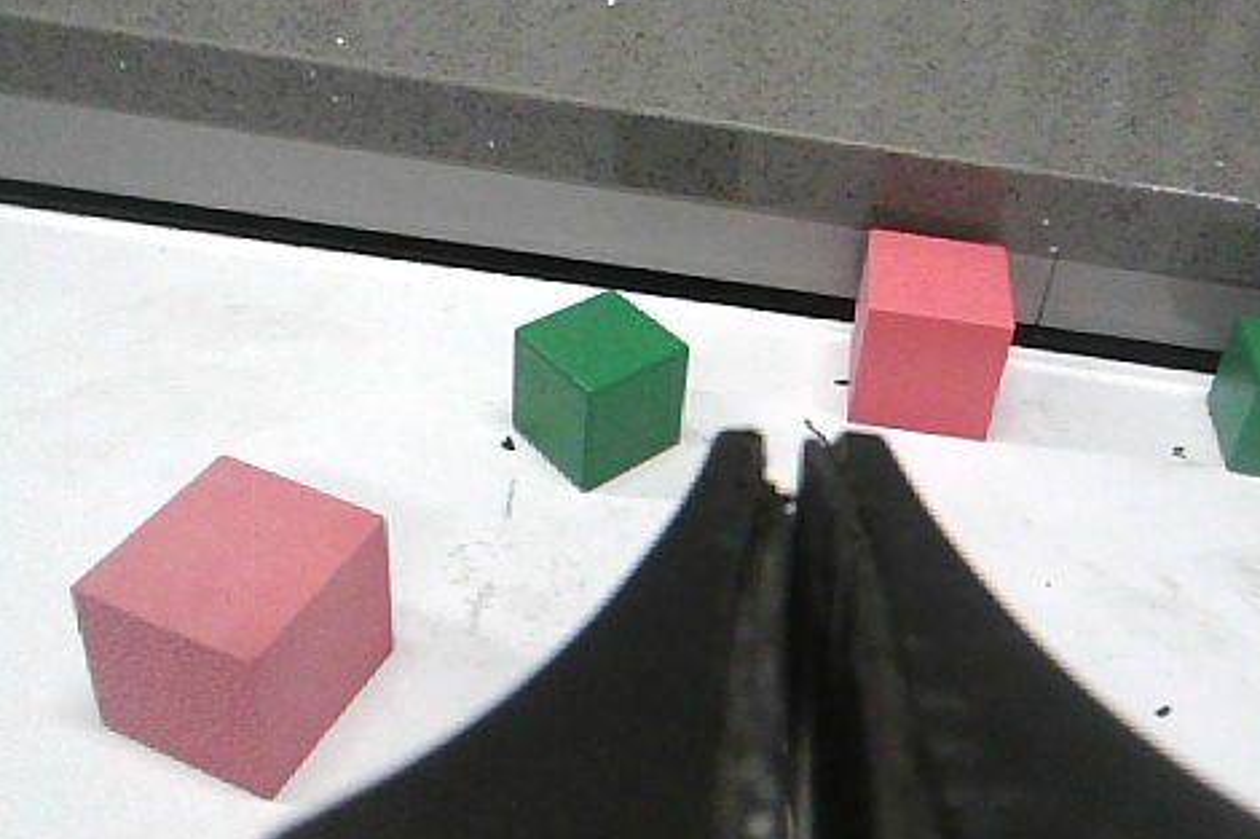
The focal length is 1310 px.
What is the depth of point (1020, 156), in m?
0.566
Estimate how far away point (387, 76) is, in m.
0.552
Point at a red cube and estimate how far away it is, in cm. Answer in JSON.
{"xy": [237, 620], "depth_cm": 35.4}
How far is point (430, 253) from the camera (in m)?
0.606
